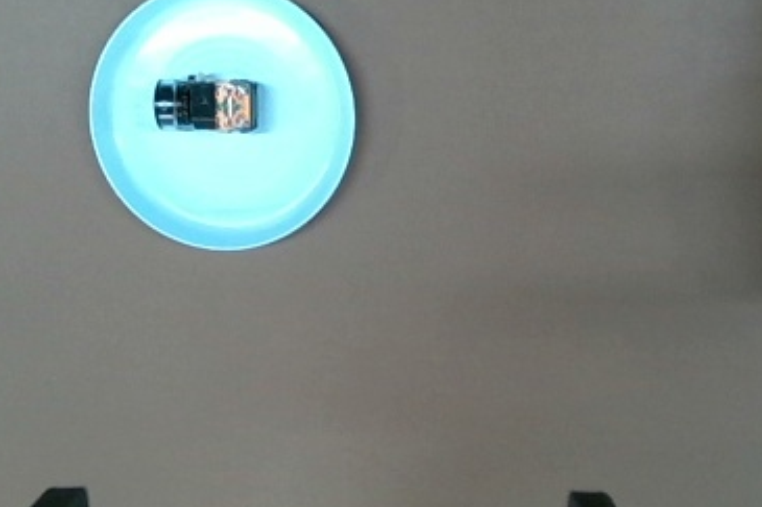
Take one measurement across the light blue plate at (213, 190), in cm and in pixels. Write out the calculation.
True size ≈ 18.3 cm
Edge pixels: (90, 115), (353, 115)
Size in the image = 353 - 90 = 263 px
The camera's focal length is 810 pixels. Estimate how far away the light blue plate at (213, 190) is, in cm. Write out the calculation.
Distance from the camera = focal length × true size / size in the image = 810 × 18.3 / 263 = 56.4 cm
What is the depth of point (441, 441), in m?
0.614
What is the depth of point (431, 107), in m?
0.565
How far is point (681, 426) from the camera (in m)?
0.603
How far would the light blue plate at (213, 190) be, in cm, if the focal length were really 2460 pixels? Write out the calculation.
Distance from the camera = focal length × true size / size in the image = 2460 × 18.3 / 263 = 171.2 cm
